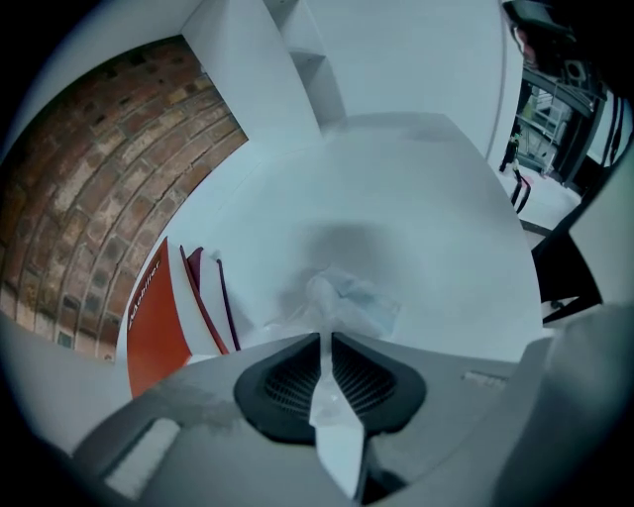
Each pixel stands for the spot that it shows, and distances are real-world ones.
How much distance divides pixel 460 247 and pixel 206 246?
1.309 ft

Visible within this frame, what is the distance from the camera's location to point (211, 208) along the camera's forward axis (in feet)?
1.02

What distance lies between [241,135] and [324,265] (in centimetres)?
57.6

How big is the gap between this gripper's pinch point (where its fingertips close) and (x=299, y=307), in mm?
45

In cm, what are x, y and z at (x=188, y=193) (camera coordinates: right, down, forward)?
(-36.4, -17.0, 31.3)

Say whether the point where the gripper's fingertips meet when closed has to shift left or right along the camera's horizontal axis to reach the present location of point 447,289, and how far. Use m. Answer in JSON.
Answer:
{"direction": "right", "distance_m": 0.102}

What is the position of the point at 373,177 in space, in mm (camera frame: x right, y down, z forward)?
(79, -117, 203)

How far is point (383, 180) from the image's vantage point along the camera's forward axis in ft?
0.64

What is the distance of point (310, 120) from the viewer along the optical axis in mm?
286

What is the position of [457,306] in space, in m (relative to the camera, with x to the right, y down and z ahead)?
(0.115, 0.043, 0.098)

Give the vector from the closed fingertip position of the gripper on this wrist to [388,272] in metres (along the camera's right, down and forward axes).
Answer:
(0.055, -0.037, 0.022)

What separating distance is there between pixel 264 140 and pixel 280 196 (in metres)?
0.27

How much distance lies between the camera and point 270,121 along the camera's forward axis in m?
0.30

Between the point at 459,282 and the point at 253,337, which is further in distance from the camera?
the point at 253,337

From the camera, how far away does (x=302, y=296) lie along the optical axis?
14.7 centimetres

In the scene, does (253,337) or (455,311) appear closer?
(455,311)

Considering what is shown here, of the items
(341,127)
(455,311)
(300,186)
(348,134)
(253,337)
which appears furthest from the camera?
(341,127)

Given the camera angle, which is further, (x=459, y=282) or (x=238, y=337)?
(x=238, y=337)

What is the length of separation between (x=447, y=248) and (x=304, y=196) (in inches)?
8.05

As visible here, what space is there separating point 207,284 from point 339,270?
6.40 inches

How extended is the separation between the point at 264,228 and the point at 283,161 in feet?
0.75

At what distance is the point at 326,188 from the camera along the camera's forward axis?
22.2 centimetres

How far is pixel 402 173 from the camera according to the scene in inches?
7.50

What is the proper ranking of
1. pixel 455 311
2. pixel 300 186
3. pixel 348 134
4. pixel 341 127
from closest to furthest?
1. pixel 455 311
2. pixel 300 186
3. pixel 348 134
4. pixel 341 127

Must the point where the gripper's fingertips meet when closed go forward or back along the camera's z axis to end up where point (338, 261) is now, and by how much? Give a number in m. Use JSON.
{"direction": "forward", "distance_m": 0.044}

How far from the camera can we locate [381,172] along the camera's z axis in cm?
20.4

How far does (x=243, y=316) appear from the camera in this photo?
157mm
